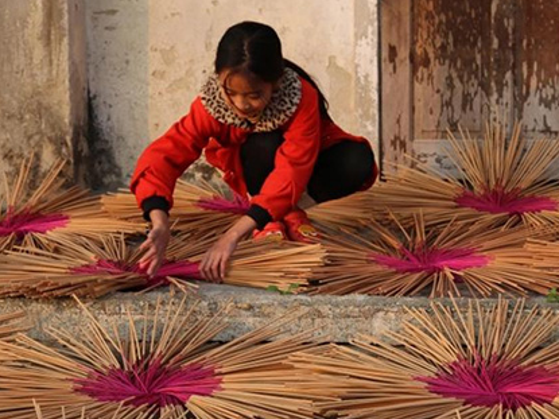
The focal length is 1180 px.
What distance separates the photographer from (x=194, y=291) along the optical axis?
288 centimetres

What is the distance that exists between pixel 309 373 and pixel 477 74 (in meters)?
1.98

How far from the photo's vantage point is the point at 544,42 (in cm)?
403

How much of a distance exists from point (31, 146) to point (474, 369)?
7.48ft

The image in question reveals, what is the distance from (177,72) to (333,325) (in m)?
1.70

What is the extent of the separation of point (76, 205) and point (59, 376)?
4.57 ft

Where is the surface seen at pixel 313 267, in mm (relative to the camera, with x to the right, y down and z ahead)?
(84, 145, 2935)

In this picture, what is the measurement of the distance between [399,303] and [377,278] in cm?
18

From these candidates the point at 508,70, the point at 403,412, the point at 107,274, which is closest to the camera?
the point at 403,412

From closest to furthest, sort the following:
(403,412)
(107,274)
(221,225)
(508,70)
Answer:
(403,412)
(107,274)
(221,225)
(508,70)

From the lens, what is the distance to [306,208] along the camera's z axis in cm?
340

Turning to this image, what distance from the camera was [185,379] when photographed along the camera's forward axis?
2.42m

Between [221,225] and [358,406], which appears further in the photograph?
[221,225]

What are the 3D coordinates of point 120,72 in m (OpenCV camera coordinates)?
(-0.56, -0.49, 4.26)

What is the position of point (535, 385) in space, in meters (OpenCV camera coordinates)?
(0.51, 0.35, 2.31)

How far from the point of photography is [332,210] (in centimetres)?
350

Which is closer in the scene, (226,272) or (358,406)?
(358,406)

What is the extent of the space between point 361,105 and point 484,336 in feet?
5.54

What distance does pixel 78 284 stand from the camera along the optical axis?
284cm

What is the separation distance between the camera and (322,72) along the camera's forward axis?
4132mm

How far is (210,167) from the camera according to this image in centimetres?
425

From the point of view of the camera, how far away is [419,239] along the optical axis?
125 inches

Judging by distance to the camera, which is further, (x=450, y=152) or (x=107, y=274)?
(x=450, y=152)
